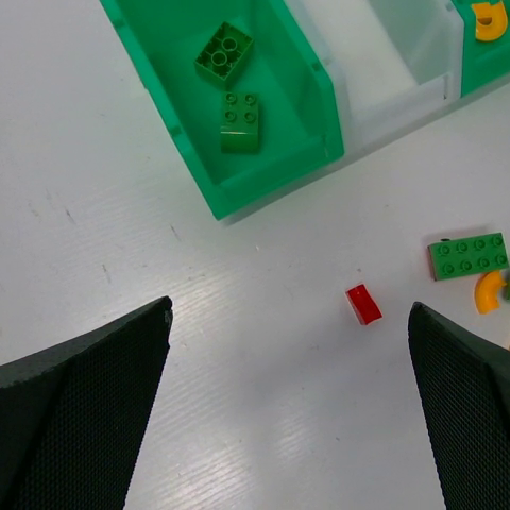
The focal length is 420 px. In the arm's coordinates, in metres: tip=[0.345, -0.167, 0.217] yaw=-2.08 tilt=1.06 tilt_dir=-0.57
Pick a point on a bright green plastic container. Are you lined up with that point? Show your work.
Bright green plastic container: at (165, 34)
Where the gripper would land if it went straight down: (273, 322)
Gap right in the image ≈ -0.101 m
Gap up in the image ≈ 0.242 m
Image right, in the arm's axes = (cos(yaw), sin(yaw)) = (cos(-2.08), sin(-2.08)) = (-0.487, -0.873)
Image up, in the arm's axes = (-sin(yaw), cos(yaw)) = (0.873, -0.487)
Move = gap right · image right + gap up · image up = -0.101 · (-0.487, -0.873) + 0.242 · (0.873, -0.487) = (0.260, -0.030) m
Goal = tip + move = (0.345, -0.167) + (0.260, -0.030) = (0.605, -0.197) m
Length of the move = √(0.260² + (-0.030)²) = 0.262 m
Lined up (within 0.02 m)? 0.262 ≥ 0.02, so no
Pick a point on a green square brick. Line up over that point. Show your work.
Green square brick: at (240, 105)
Where the gripper would land if it went straight down: (273, 322)
Gap right in the image ≈ -0.033 m
Gap up in the image ≈ 0.178 m
Image right, in the arm's axes = (cos(yaw), sin(yaw)) = (cos(-2.08), sin(-2.08)) = (-0.487, -0.873)
Image up, in the arm's axes = (-sin(yaw), cos(yaw)) = (0.873, -0.487)
Move = gap right · image right + gap up · image up = -0.033 · (-0.487, -0.873) + 0.178 · (0.873, -0.487) = (0.171, -0.058) m
Goal = tip + move = (0.345, -0.167) + (0.171, -0.058) = (0.516, -0.225) m
Length of the move = √(0.171² + (-0.058)²) = 0.181 m
Lined up already (within 0.02 m)? 0.181 ≥ 0.02, so no
